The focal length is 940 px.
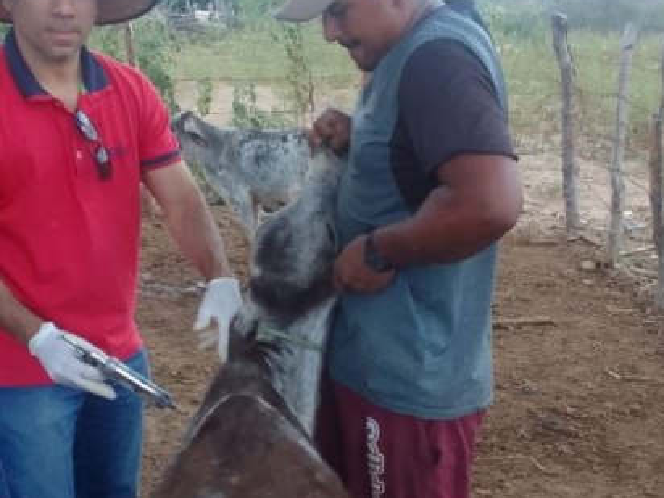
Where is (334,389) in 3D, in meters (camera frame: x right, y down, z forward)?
(0.01, 0.34, 2.27)

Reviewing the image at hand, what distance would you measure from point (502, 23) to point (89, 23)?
14.5m

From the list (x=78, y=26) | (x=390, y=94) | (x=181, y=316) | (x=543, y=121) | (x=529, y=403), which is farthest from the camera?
(x=543, y=121)

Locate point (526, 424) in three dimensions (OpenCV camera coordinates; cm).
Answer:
(97, 87, 467)

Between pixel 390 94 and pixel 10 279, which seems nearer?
pixel 390 94

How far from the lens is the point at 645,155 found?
10415 mm

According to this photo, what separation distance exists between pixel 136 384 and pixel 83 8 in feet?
3.09

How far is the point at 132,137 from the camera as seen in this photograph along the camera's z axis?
99.0 inches

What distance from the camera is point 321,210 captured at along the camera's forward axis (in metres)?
2.16

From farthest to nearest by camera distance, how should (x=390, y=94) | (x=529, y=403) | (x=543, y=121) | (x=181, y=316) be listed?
1. (x=543, y=121)
2. (x=181, y=316)
3. (x=529, y=403)
4. (x=390, y=94)

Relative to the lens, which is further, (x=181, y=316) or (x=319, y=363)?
(x=181, y=316)

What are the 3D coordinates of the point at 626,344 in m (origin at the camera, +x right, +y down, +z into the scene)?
(1.78, 0.58, 5.62)

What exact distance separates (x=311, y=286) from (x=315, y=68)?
517 inches

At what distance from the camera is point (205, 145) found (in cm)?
513

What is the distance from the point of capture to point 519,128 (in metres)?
11.3

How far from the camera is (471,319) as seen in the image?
2.10 metres

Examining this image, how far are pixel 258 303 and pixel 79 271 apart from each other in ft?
1.73

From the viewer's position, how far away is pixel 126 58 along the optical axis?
799 cm

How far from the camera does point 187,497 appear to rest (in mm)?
1782

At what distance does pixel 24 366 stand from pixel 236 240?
16.8 ft

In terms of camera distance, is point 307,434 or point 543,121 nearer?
point 307,434

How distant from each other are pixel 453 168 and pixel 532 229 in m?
6.31

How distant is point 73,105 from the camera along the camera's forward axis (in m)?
2.38
